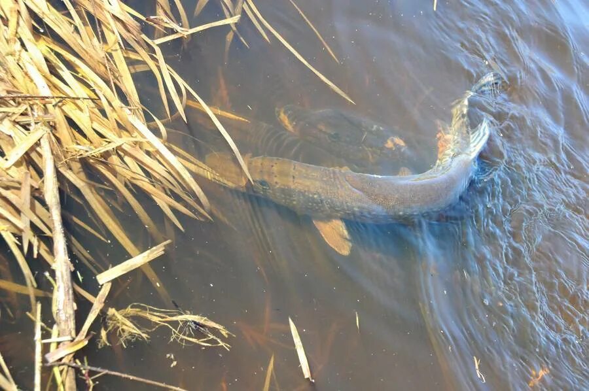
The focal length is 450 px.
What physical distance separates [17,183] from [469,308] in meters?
4.06

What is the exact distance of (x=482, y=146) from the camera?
205 inches

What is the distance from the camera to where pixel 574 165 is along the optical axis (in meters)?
5.67

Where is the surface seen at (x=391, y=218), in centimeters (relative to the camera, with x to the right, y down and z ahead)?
(101, 24, 470)

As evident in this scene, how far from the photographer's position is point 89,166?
3625mm

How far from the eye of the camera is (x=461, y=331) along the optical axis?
4.31 m

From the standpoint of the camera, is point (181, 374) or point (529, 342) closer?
point (181, 374)

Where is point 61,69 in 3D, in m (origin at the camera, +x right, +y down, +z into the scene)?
(-1.85, -1.00, 3.59)

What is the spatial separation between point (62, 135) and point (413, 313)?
134 inches

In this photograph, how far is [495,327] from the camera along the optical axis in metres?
4.38

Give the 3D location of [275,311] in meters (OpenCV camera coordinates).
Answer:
(-0.16, 1.00, 3.87)

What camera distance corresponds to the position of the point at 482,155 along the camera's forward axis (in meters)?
5.34

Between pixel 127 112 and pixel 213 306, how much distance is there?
5.78ft

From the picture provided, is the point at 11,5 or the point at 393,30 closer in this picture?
the point at 11,5

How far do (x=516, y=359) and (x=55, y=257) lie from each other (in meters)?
4.05

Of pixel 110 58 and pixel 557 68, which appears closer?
pixel 110 58

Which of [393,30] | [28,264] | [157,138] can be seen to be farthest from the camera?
[393,30]

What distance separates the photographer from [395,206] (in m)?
4.63

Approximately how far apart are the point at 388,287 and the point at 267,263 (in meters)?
1.23

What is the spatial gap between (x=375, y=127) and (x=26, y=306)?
402 centimetres

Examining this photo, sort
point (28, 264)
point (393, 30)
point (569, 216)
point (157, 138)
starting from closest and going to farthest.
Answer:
point (28, 264)
point (157, 138)
point (569, 216)
point (393, 30)

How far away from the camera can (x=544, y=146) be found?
5.69 meters

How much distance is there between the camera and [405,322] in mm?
4230
